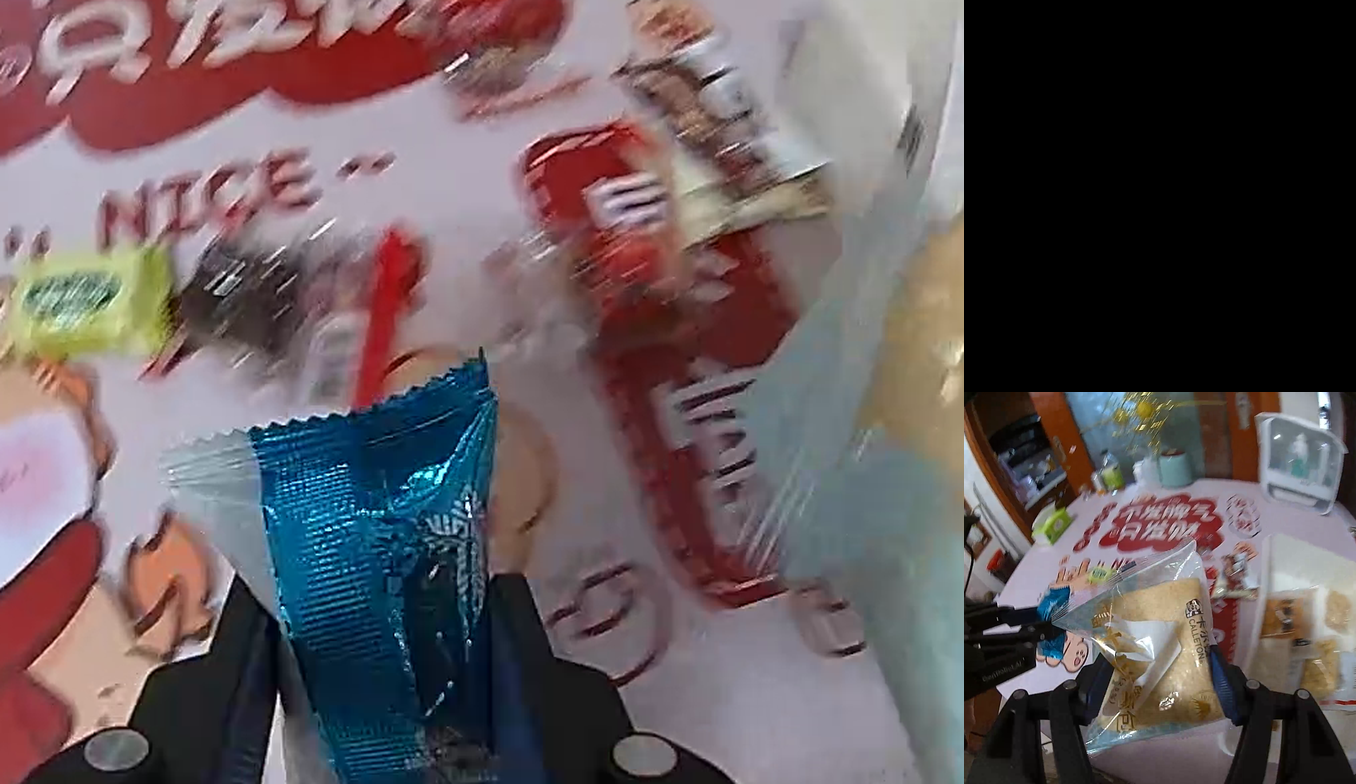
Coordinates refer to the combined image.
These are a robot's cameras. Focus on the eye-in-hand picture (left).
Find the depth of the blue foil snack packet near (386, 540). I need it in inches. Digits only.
4.2
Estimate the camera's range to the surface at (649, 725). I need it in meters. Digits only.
0.257
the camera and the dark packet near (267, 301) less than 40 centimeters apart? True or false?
True
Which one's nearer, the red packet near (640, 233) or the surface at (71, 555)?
surface at (71, 555)
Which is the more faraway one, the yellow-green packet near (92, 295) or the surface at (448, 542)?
yellow-green packet near (92, 295)
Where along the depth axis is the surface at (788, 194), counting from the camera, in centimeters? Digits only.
32.9
